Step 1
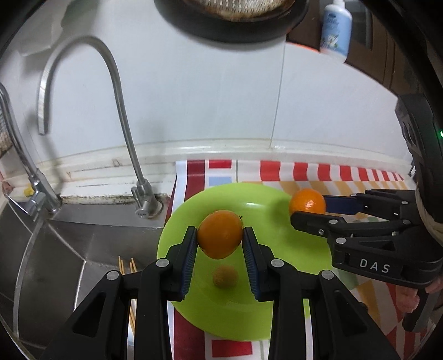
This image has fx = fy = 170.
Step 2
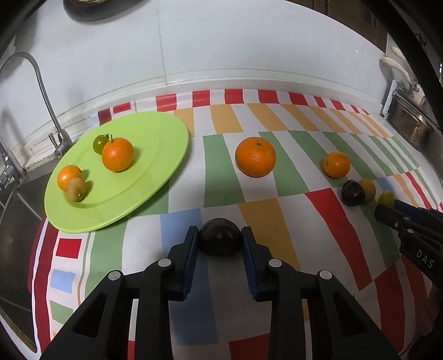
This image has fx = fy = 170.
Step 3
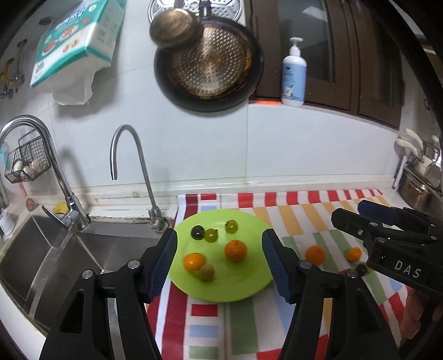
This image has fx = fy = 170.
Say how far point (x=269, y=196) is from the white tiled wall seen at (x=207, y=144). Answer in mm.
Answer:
Around 210 mm.
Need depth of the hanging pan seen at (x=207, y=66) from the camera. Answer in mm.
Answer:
The camera is 259 mm from the hanging pan seen at (x=207, y=66).
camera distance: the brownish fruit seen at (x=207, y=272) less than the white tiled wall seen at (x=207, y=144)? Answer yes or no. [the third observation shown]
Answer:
Yes
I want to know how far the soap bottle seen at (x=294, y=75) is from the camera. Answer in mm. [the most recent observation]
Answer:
The camera is 305 mm from the soap bottle seen at (x=294, y=75).
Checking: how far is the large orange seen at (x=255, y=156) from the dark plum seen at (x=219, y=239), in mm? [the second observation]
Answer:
Approximately 85 mm.
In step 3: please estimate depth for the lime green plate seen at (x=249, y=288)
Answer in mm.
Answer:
230 mm or so.
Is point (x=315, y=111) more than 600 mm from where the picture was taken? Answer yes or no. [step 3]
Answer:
No
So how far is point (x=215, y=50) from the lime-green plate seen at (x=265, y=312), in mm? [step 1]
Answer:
Best guess: 340 mm.
